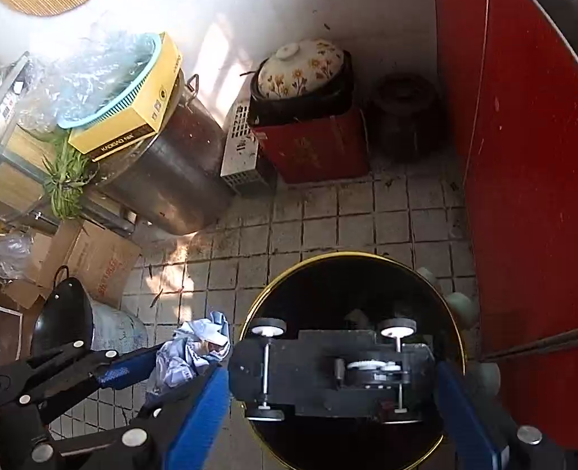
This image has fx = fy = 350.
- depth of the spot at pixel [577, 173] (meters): 0.19
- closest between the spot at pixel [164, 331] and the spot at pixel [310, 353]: spot at pixel [310, 353]
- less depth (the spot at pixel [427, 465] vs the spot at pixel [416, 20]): spot at pixel [427, 465]
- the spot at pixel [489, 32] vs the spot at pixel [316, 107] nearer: spot at pixel [489, 32]
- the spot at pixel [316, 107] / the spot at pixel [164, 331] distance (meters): 0.80
